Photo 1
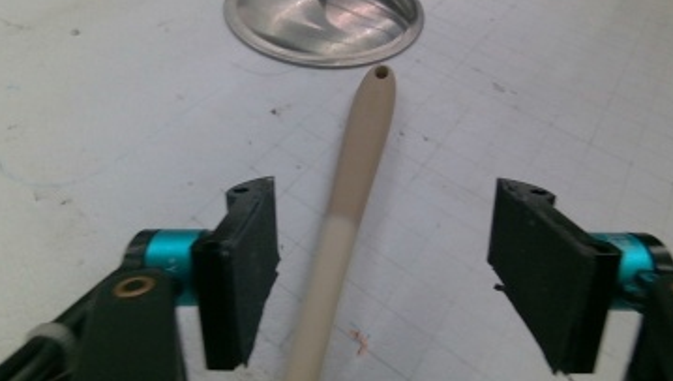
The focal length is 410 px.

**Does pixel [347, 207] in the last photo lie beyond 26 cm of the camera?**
nope

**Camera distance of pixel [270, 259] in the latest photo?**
around 9.7 cm

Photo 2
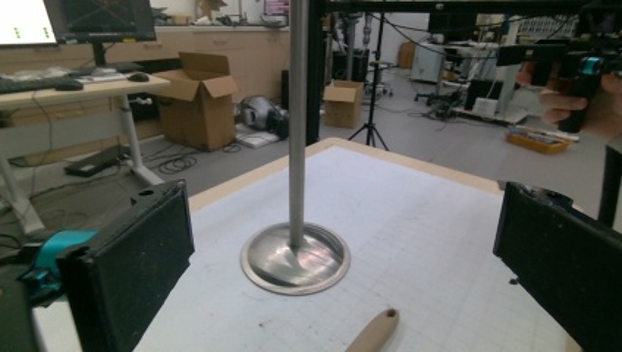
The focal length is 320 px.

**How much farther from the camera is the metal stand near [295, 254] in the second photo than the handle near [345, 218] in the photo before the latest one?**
23.9 cm

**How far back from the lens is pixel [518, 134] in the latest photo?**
around 283.2 cm

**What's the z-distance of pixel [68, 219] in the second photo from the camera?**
around 154.3 cm

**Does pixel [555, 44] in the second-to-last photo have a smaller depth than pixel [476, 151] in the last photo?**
yep

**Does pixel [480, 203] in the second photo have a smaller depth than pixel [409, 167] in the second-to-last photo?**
nope

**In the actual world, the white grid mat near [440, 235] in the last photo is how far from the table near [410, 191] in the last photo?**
around 14.2 cm

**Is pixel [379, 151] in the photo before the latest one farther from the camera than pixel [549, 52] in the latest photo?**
nope

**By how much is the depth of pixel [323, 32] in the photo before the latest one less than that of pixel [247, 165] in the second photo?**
187.4 cm

